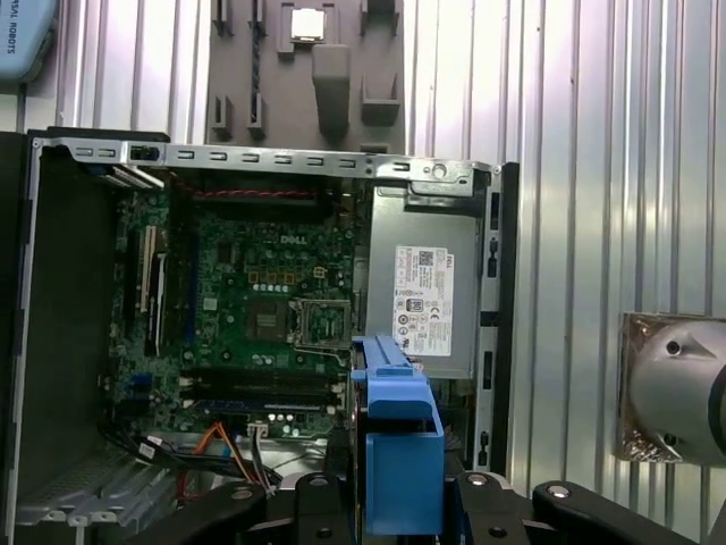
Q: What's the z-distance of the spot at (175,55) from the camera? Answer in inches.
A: 19.1 inches.
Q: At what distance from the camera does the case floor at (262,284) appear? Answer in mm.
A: 452 millimeters.
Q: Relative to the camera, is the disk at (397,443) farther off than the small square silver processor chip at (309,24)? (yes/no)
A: No.
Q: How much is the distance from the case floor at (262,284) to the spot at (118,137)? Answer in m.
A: 0.182 meters.
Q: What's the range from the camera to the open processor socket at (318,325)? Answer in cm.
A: 45.9 centimeters.
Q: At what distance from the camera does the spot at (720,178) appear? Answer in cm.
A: 50.2 centimeters.
